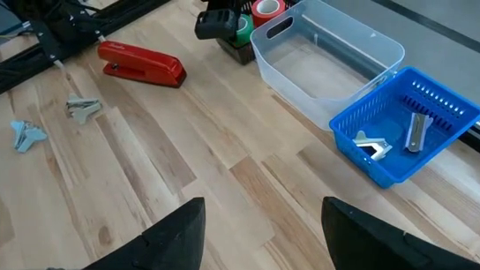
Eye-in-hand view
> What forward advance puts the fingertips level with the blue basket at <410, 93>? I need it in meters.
0.324
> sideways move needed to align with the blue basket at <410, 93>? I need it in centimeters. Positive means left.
-23.6
